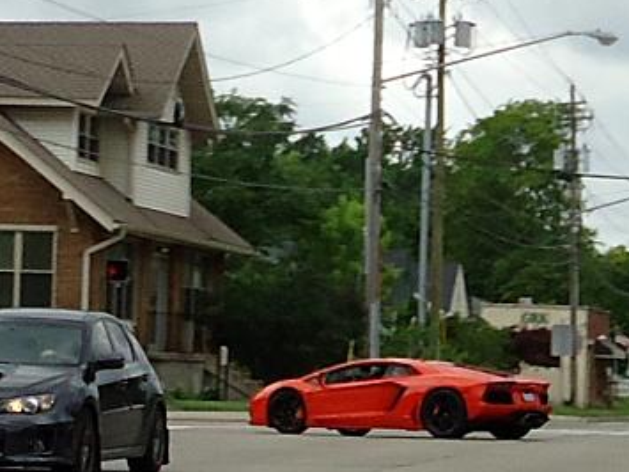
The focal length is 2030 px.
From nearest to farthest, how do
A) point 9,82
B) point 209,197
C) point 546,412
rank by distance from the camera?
point 546,412 < point 9,82 < point 209,197

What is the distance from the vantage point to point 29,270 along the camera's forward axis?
45.3 meters

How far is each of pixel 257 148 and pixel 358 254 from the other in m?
5.78

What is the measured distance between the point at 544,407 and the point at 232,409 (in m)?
13.4

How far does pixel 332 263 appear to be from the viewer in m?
76.9

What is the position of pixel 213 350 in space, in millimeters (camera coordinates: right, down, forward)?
(-2629, 2979, 53208)

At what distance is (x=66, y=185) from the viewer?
1726 inches

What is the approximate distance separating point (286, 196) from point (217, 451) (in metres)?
53.2

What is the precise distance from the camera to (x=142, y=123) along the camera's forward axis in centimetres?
4788

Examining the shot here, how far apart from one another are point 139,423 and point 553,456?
7.26 m

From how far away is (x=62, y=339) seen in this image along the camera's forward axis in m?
18.1

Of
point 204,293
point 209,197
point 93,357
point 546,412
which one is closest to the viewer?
point 93,357

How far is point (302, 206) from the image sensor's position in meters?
77.5

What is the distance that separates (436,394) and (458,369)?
2.71 ft

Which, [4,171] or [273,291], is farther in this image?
[273,291]

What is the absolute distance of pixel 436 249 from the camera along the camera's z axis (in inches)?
2127

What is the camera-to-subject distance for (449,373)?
30277 mm

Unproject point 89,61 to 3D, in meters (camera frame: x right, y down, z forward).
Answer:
(-5.14, -3.99, 46.87)

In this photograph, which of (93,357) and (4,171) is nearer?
(93,357)

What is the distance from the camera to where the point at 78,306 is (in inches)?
1784

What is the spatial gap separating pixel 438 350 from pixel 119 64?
39.2ft

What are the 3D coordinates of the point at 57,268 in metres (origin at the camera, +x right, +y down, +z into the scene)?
(-5.66, 0.72, 45.22)

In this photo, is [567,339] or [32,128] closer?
[32,128]
